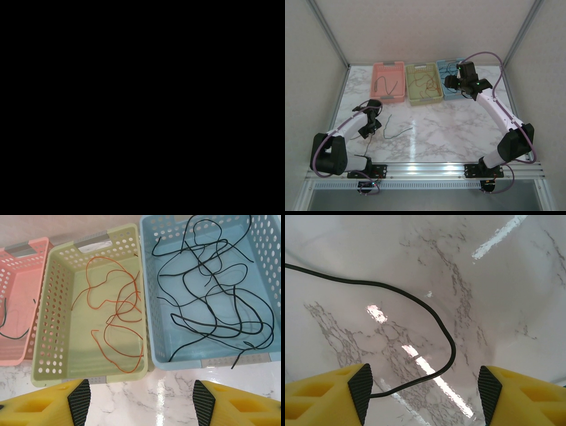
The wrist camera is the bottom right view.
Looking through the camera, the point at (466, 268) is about 4.2in away.
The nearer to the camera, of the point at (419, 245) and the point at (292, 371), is the point at (419, 245).
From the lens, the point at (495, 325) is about 4.5in away.
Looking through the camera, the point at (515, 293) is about 4.3in away.
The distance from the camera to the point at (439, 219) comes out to 4.0in.
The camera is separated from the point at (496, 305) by 4.4in.
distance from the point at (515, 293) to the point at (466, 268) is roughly 1.3in
